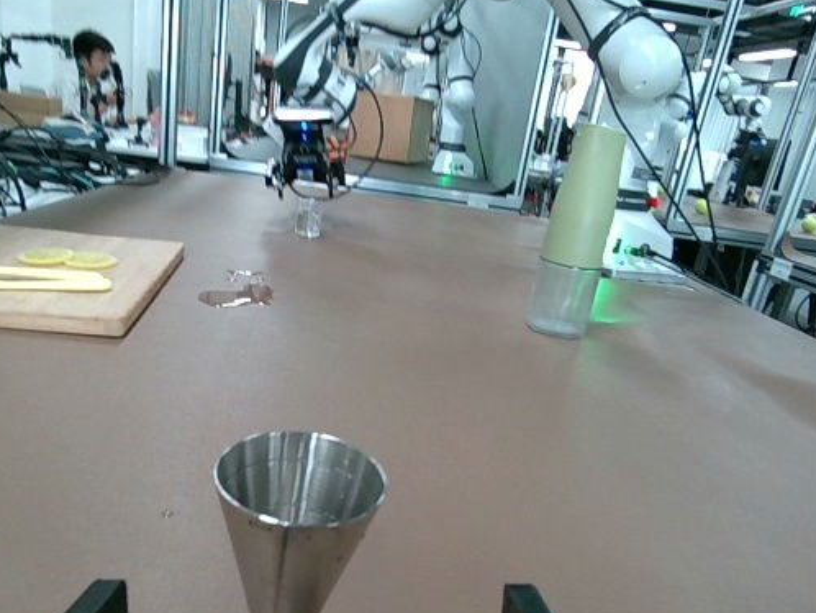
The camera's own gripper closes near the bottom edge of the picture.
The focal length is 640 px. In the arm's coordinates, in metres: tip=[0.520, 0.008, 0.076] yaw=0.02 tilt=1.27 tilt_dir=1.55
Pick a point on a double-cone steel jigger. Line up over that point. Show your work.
Double-cone steel jigger: at (297, 569)
Going straight down, the gripper lands at: (317, 594)
Gap right in the picture ≈ -0.006 m
Gap up in the picture ≈ -0.001 m
Picture right, in the arm's axes = (cos(yaw), sin(yaw)) = (cos(0.02), sin(0.02)) = (1.000, 0.020)
Picture up, in the arm's axes = (-sin(yaw), cos(yaw)) = (-0.020, 1.000)
Move = gap right × picture right + gap up × picture up = -0.006 × (1.000, 0.020) + (-0.001) × (-0.020, 1.000) = (-0.006, -0.001) m
Target = tip + move = (0.520, 0.008) + (-0.006, -0.001) = (0.514, 0.007) m
Distance to move = √((-0.006)² + (-0.001)²) = 0.006 m
Lined up before moving (within 0.02 m)? 0.006 < 0.02, so yes
